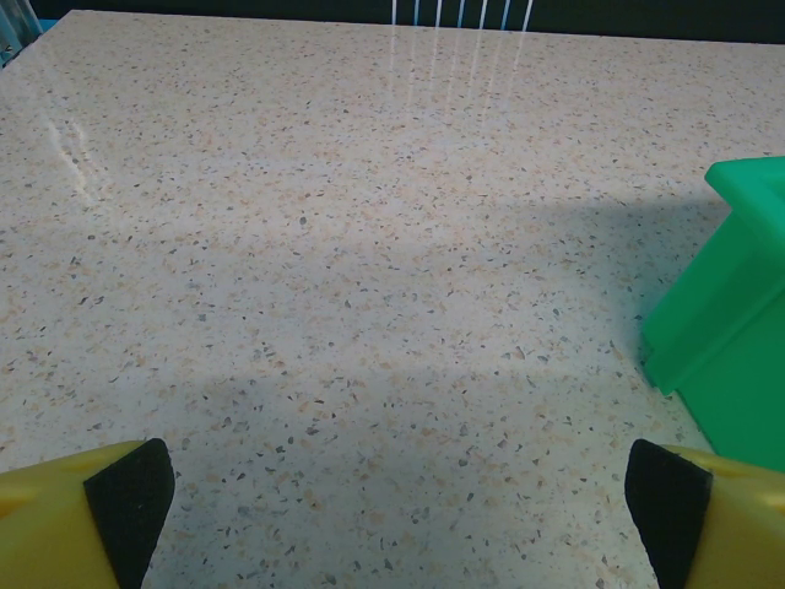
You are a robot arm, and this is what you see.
Query: How much does the wrist need to advance for the fingertips to be even with the green bin at pixel 730,333? No need to be exact.
Result: 2 in.
Query: Lateral offset direction of the green bin at pixel 730,333 relative to the TCP: left or right?
Result: Right.
